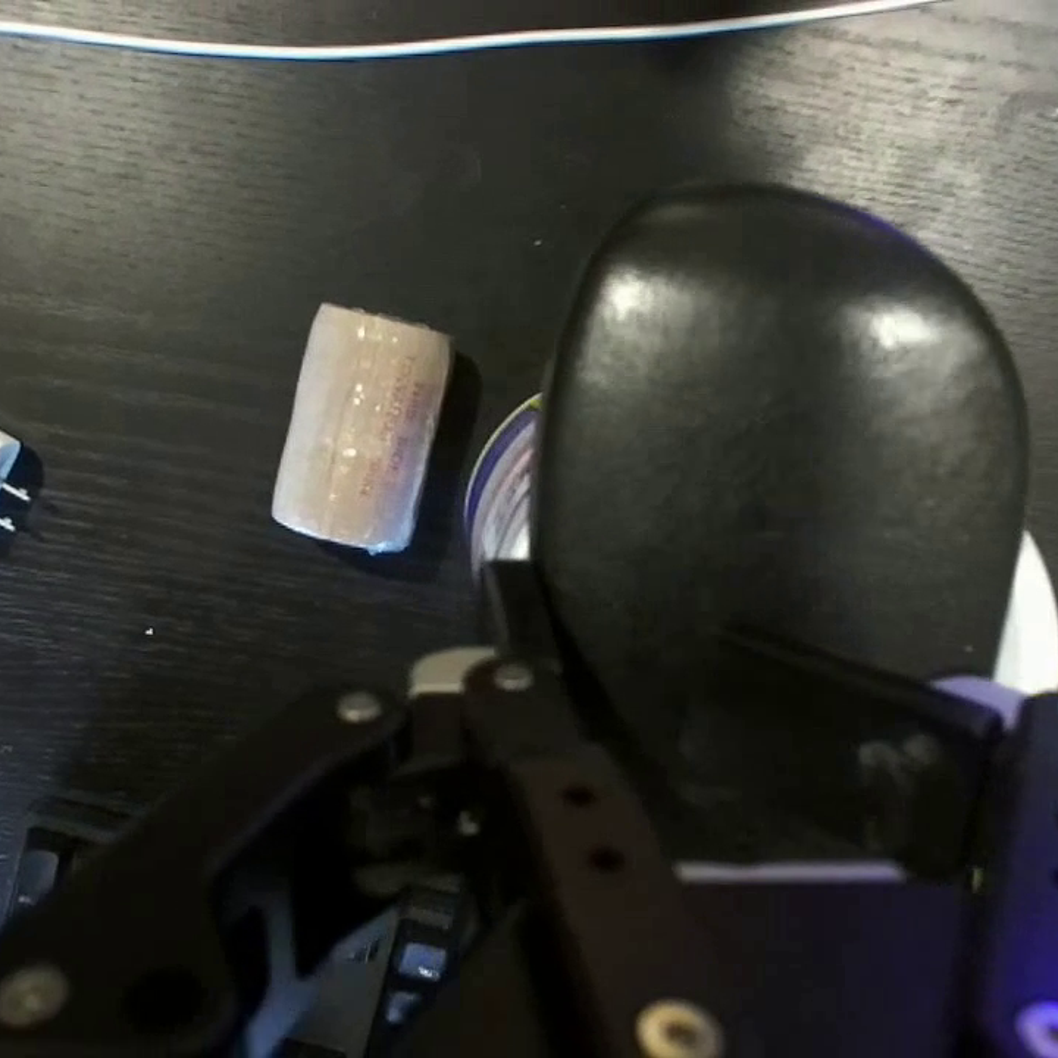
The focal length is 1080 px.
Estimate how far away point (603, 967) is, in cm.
7.4
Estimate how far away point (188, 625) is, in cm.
42.1
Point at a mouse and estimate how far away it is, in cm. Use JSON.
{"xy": [788, 428], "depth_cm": 14.9}
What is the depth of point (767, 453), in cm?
14.9
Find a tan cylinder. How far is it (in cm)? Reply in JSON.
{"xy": [365, 428], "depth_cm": 36.1}
